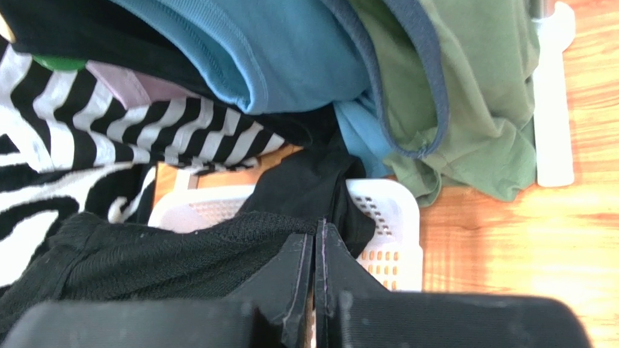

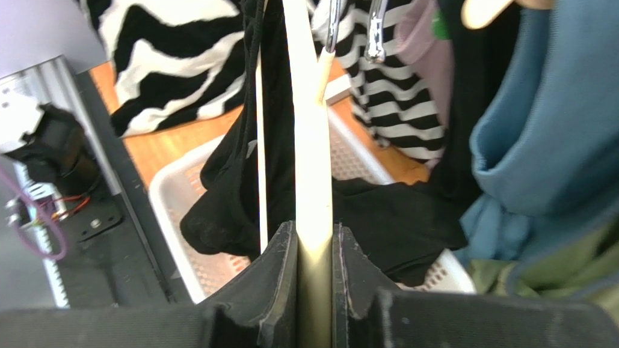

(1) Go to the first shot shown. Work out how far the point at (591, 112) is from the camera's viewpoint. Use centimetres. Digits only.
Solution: 38.9
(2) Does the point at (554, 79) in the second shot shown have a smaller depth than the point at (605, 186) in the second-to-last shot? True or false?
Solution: true
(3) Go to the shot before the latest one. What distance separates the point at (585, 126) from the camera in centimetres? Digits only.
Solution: 38.6
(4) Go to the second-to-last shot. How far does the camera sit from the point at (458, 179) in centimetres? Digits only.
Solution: 39.9
